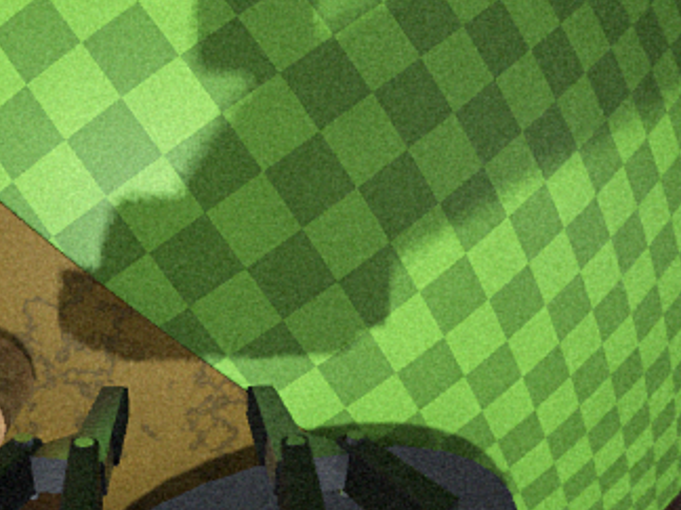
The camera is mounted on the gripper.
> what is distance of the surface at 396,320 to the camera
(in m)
It's roughly 0.199 m from the lens.
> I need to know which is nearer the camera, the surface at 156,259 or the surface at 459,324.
the surface at 156,259
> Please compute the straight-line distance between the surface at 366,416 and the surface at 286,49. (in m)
Close to 0.150 m.
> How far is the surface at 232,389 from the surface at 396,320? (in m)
approx 0.069 m
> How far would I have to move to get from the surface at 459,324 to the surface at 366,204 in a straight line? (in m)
I get 0.068 m.
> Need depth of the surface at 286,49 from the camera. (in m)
Maybe 0.163 m.
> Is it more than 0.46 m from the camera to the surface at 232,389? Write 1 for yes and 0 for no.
0
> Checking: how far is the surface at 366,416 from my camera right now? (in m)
About 0.207 m.
